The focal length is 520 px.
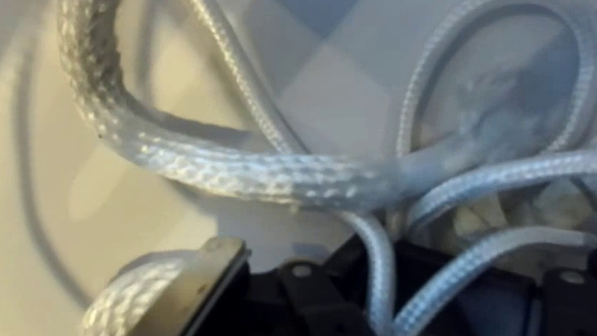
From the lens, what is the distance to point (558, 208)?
5.77 inches

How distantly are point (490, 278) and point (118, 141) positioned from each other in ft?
0.375

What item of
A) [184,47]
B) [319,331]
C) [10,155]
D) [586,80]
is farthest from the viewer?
[10,155]

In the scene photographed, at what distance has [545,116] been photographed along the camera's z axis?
14.8 centimetres

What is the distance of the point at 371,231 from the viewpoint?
0.143m

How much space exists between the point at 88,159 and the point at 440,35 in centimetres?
12.4

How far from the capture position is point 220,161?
0.152 metres

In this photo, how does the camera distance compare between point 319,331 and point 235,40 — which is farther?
point 235,40

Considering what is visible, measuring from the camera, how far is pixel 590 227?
0.146 metres

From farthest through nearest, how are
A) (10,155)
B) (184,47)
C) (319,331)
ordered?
1. (10,155)
2. (184,47)
3. (319,331)

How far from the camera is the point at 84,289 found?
200 mm

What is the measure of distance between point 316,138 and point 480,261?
62 mm

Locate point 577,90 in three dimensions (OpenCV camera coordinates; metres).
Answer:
(0.076, -0.021, 0.145)

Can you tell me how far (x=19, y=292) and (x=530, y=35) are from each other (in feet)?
0.675

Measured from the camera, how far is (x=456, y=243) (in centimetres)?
15.4

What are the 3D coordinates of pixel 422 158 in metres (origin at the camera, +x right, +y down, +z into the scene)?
(0.035, -0.003, 0.149)

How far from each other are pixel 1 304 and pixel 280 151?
14.0cm

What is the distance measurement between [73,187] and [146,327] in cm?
10.5

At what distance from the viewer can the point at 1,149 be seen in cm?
19.2

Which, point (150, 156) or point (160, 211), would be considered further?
point (160, 211)

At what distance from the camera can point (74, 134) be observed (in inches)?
7.22

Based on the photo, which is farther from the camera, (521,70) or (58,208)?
(58,208)

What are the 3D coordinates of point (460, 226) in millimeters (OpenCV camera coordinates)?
(47, 17, 151)
